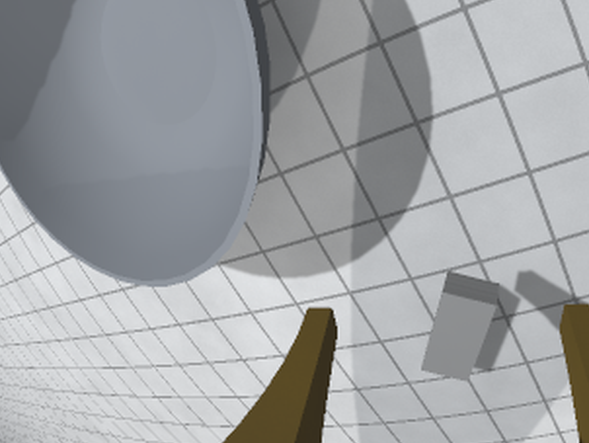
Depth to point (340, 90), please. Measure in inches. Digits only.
7.3
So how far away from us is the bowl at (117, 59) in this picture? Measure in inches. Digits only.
8.8
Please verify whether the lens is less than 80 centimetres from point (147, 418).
Yes
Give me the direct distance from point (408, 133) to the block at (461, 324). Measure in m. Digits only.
0.087
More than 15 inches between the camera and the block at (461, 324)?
No
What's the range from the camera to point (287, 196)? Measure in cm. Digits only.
22.3
